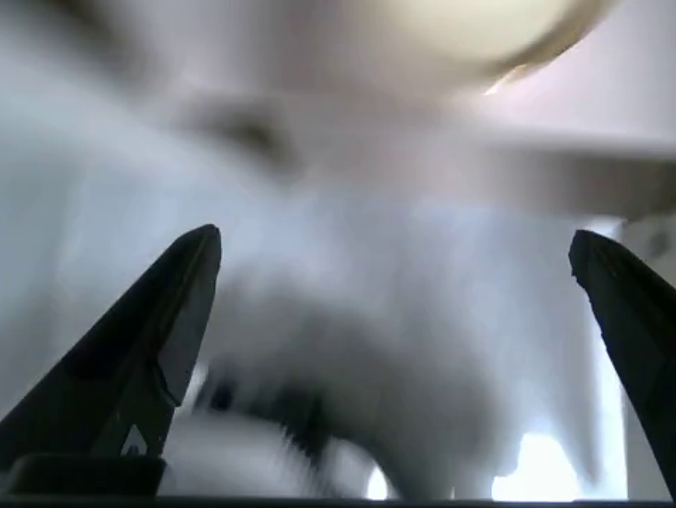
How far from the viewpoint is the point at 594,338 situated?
620 millimetres

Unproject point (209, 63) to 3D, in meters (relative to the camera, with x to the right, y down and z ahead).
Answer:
(-0.085, -0.126, 0.311)

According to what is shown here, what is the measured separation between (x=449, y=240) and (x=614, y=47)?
0.418 metres

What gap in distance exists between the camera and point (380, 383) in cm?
68.6

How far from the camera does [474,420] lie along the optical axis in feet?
2.141

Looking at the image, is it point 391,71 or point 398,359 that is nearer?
point 391,71

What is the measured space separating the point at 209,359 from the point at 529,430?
49.7 centimetres

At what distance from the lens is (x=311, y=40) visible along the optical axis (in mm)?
298

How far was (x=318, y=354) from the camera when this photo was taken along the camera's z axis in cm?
70.9

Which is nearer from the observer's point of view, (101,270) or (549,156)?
(549,156)

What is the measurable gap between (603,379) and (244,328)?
526 millimetres

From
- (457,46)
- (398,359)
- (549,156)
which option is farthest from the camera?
(398,359)

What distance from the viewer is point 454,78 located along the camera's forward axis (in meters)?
0.278

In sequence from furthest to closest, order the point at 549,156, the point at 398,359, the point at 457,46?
the point at 398,359, the point at 549,156, the point at 457,46

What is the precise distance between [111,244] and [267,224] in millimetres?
274

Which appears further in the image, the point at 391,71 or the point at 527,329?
the point at 527,329

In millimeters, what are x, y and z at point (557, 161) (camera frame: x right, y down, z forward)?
(250, -106, 511)

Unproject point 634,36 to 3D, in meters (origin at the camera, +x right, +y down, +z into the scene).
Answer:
(0.170, -0.125, 0.254)

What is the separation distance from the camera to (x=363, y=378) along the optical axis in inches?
27.25

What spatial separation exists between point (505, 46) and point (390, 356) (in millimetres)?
497

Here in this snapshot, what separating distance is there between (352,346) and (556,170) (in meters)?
0.374

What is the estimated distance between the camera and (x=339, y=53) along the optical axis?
0.294 metres

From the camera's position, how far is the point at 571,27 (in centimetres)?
25.8
